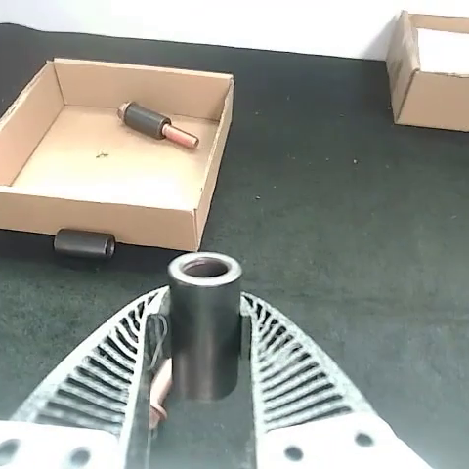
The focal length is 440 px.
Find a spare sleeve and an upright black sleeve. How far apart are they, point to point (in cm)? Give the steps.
Spare sleeve: at (83, 241), depth ≈ 28.9 cm
Upright black sleeve: at (204, 342), depth ≈ 11.5 cm
Difference in the image plane ≈ 8.6 cm
Depth difference = 28.9 − 11.5 = 17.4 cm
Distance = √(difference in the image plane² + depth difference²) = √(8.6² + 17.4²) = 19.4 cm
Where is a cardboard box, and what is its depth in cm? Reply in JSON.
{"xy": [79, 212], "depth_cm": 28.4}
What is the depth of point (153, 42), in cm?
49.1
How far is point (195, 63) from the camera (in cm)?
46.7
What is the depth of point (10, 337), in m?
0.27
